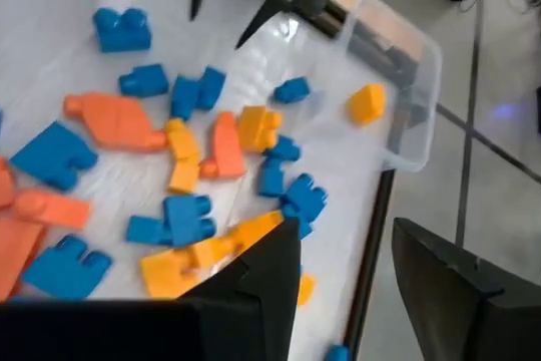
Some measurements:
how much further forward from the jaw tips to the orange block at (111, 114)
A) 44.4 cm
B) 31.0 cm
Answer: B
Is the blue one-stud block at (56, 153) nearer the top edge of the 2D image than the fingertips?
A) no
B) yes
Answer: B
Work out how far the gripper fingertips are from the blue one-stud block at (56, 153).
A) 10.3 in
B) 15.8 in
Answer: B
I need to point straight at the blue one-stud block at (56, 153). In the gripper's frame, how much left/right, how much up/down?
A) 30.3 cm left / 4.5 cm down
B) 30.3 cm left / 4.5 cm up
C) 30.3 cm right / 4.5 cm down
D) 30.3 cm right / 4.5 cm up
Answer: A
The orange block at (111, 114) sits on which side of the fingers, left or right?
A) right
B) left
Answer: B
